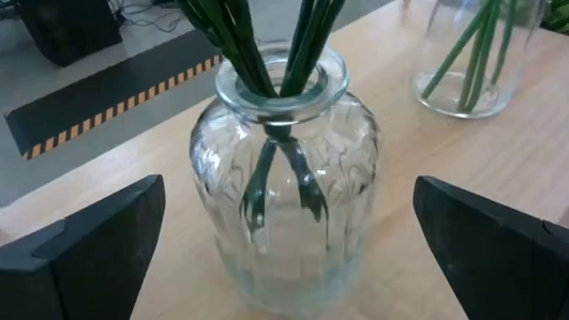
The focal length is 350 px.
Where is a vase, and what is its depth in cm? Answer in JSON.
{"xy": [487, 14], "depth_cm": 17.4}
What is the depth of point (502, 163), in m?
0.18
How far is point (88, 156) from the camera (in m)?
1.58
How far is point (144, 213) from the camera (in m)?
0.09
